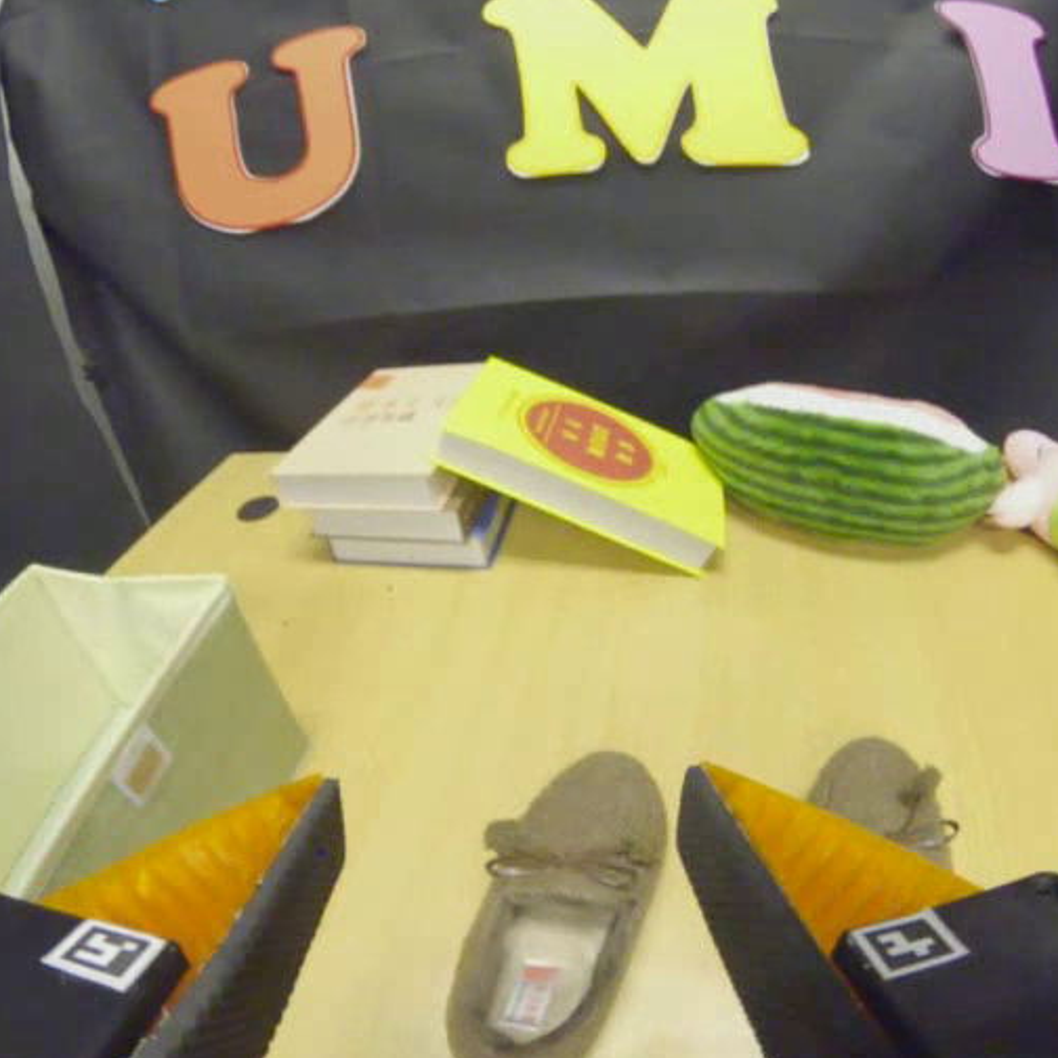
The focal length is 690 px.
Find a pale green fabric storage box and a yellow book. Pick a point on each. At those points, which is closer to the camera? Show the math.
Pale green fabric storage box: at (93, 723), depth ~ 47.1 cm
Yellow book: at (607, 471), depth ~ 57.5 cm
Comparison: 47.1 < 57.5
Closer to the camera: pale green fabric storage box
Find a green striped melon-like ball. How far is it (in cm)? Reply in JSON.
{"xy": [859, 464], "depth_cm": 52.4}
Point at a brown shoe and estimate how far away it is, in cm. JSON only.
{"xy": [578, 849], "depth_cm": 28.4}
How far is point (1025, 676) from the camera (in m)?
0.376
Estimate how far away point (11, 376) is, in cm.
85.1
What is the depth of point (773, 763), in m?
0.375
